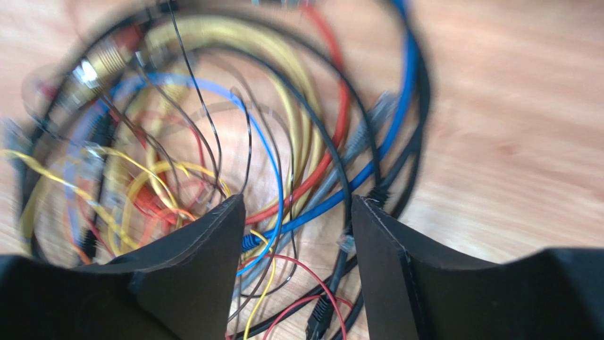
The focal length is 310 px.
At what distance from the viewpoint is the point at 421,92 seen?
199 mm

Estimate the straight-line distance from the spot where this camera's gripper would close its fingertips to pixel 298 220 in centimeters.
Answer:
5.9

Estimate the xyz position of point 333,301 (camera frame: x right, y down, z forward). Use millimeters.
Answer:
(23, 87, 197)

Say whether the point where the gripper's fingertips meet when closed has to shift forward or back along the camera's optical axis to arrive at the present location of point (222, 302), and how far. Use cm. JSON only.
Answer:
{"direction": "back", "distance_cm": 4.1}

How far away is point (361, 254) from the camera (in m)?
0.126

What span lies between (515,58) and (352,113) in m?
0.105

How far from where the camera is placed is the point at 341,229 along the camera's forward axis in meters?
0.208

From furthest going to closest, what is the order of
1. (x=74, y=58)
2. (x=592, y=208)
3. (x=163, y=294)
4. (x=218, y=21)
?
(x=74, y=58), (x=218, y=21), (x=592, y=208), (x=163, y=294)

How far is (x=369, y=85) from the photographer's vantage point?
0.684ft

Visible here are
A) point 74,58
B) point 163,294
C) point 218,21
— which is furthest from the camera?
point 74,58

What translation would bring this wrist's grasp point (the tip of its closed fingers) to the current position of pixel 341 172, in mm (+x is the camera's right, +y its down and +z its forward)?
(29, -15, 49)

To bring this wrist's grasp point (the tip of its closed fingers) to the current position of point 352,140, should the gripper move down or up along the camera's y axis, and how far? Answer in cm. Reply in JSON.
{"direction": "up", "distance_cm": 3.6}

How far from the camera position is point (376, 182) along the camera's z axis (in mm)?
197

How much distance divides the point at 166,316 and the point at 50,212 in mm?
283

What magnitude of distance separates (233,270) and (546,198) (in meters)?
0.186

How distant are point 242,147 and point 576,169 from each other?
0.702 feet

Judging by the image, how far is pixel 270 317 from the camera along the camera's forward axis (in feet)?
0.712

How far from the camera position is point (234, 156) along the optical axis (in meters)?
0.231

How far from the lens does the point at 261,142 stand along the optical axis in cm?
22.6

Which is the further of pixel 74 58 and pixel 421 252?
pixel 74 58

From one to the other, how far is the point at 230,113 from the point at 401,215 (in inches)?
5.68

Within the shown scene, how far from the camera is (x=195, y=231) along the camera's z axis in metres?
0.098

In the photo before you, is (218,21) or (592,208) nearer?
(592,208)

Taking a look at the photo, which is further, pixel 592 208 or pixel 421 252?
pixel 592 208

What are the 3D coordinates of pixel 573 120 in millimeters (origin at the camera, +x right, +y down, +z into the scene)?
(164, -29, 180)

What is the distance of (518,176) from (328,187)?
11.7 cm

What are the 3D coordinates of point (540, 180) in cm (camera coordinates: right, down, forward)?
(14.7, 0.7, 18.2)
